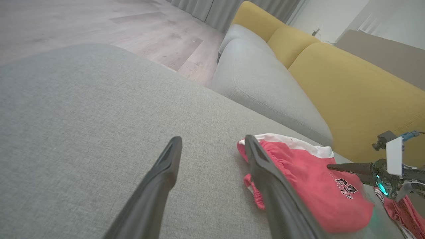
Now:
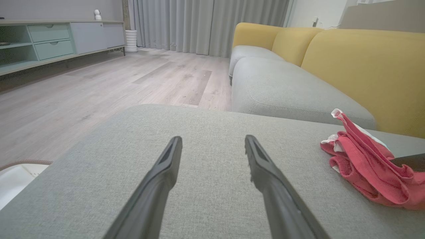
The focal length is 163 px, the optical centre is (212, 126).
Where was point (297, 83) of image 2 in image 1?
[281, 83]
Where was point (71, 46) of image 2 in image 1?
out of view
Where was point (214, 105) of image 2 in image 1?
[194, 77]
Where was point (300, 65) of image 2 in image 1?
[287, 67]
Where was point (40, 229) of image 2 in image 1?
out of view
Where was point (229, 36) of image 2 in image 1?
[231, 10]
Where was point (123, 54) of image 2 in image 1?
out of view
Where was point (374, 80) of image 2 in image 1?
[345, 105]
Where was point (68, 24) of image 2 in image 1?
out of view
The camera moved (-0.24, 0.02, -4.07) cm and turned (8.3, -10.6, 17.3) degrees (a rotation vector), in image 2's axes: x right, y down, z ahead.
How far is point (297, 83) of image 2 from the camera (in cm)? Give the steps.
In image 1: (281, 83)
Lens distortion: small
Without the rotation = (281, 83) rotated by (-8.3, 10.6, -17.3) degrees = (302, 80)
Disparity in x = 302 - 297 = 5 px, too small to triangulate
Depth by eye ~ 82.3 cm
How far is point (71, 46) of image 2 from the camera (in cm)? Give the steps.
In image 1: out of view, so can't triangulate
Depth by eye ~ 168.2 cm
